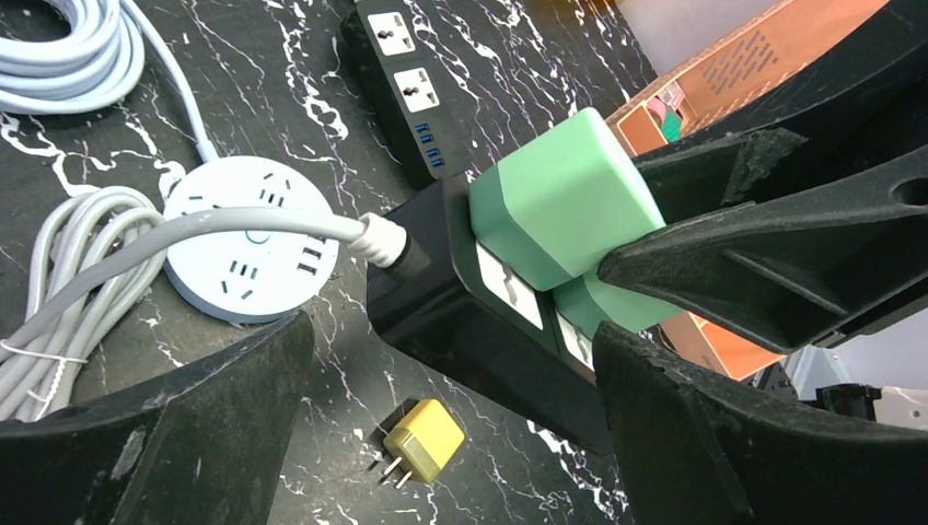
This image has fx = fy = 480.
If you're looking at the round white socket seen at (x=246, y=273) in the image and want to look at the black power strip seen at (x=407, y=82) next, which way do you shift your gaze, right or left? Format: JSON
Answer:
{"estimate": "right"}
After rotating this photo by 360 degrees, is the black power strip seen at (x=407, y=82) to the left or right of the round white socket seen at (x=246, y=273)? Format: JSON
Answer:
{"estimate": "right"}
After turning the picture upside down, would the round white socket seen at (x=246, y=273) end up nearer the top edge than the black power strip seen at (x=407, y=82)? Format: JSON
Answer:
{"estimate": "yes"}
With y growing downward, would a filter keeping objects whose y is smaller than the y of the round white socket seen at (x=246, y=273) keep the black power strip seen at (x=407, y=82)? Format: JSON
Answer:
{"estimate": "yes"}
